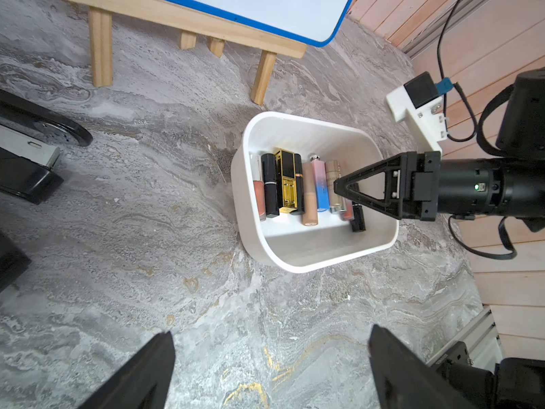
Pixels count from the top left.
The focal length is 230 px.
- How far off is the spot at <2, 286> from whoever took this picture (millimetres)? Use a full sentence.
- Looking through the camera, the spot at <2, 286> is about 148 mm away.
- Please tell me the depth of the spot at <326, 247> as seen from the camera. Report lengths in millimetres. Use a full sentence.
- The image puts the spot at <326, 247> at a depth of 328 mm.
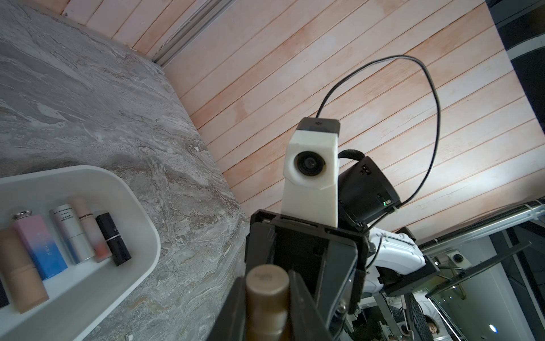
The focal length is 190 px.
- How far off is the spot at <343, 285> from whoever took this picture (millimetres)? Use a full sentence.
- Looking through the camera, the spot at <343, 285> is about 119 mm away.
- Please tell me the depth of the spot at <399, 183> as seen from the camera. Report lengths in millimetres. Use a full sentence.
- The image puts the spot at <399, 183> at a depth of 651 mm.
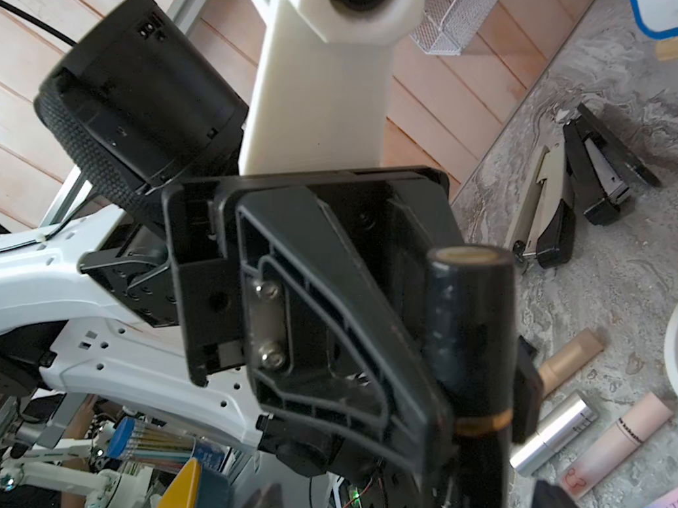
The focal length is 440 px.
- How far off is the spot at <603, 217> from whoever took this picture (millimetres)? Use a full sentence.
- Looking through the camera, the spot at <603, 217> is about 372 mm away.
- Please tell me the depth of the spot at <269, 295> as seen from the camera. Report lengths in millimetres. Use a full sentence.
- The image puts the spot at <269, 295> at a depth of 123 mm.
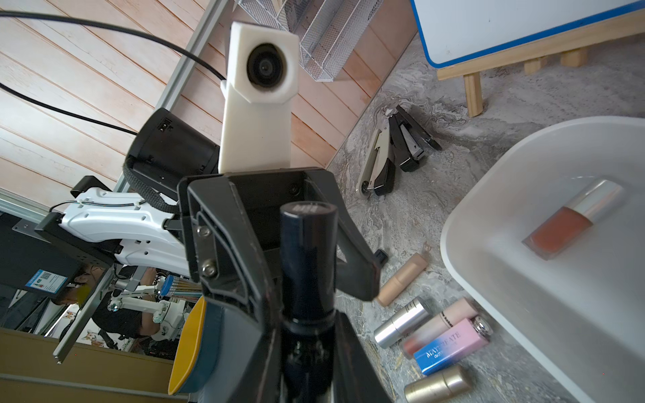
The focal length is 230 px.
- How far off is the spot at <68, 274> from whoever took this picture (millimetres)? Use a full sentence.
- Looking through the camera, the spot at <68, 274> is about 629 mm away.
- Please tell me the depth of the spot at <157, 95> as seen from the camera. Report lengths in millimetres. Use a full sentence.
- The image puts the spot at <157, 95> at a depth of 550 mm.
